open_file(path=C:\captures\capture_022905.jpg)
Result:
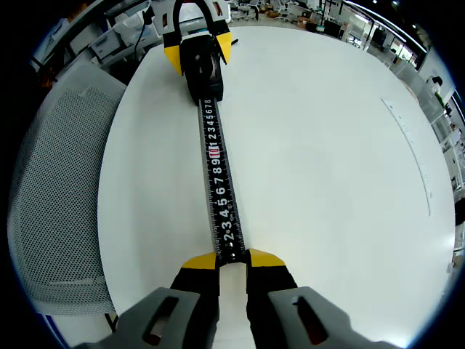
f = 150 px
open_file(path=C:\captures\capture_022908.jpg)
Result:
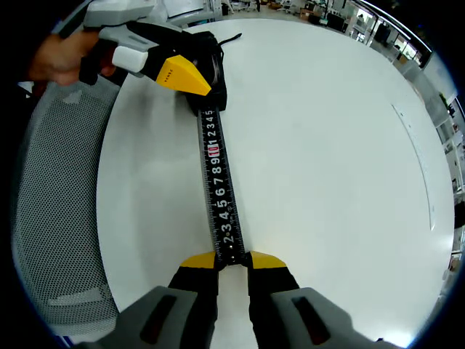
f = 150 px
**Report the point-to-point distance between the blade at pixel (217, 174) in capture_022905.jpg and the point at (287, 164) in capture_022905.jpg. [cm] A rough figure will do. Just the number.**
7

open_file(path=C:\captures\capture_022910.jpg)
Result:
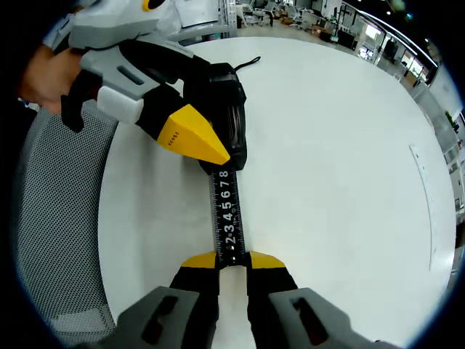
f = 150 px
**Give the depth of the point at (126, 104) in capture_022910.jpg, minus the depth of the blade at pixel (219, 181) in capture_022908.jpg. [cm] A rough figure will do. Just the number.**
-6

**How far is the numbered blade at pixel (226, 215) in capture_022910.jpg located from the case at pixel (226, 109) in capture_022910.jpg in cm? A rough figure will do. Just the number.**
8

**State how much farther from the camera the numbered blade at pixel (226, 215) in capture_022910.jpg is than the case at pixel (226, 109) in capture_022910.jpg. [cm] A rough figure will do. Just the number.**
2

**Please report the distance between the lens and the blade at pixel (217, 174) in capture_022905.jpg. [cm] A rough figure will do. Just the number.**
14

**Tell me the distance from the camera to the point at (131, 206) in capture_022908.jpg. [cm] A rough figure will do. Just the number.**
14

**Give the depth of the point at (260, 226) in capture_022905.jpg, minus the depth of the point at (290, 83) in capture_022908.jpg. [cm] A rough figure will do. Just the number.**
-4

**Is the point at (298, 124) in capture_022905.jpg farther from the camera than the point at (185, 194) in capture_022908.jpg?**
yep

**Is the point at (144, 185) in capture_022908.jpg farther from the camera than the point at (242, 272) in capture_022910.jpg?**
yep

